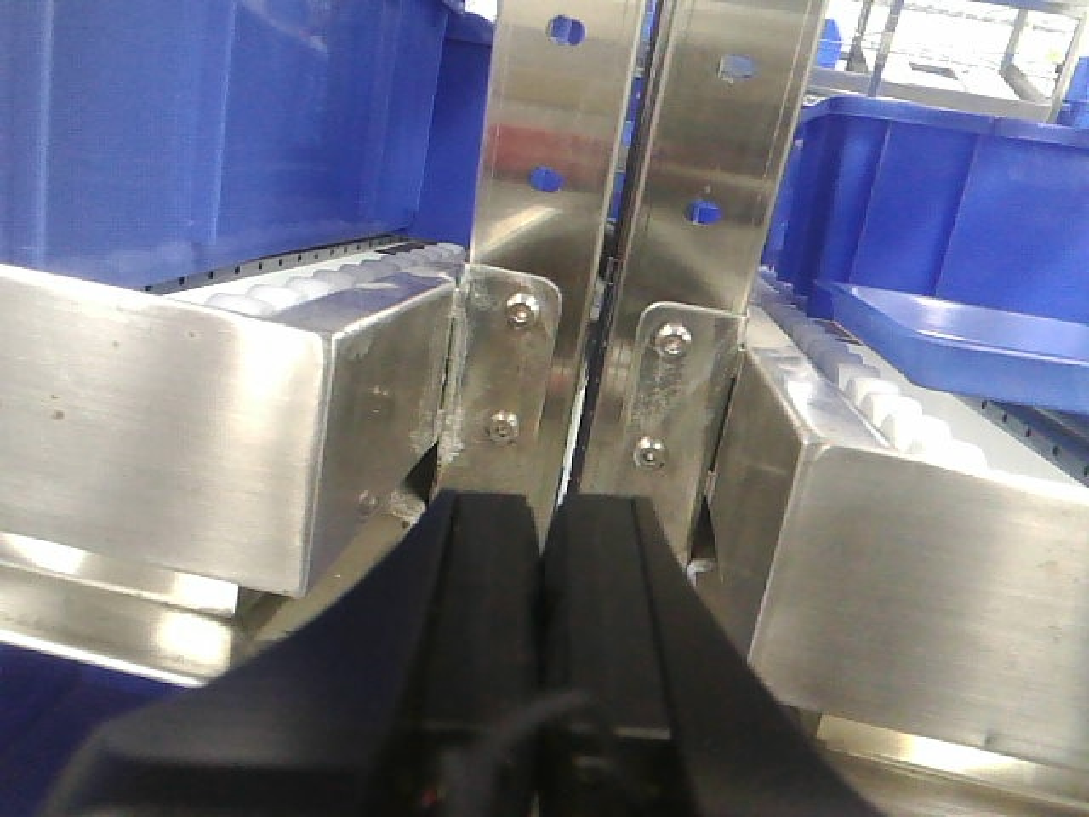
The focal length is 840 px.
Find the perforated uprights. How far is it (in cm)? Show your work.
Pixel: (681, 205)
Endpoints: (619, 252), (752, 282)
Size in the image = sqrt((752 - 619)^2 + (282 - 252)^2) = 136 px
Physical size ≈ 4.9 cm
Depth = focal length * physical size / size in the image = 840 * 4.9 / 136 = 30.3 cm
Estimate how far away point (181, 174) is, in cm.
33.7
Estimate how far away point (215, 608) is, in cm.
25.6
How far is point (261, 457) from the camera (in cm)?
19.8
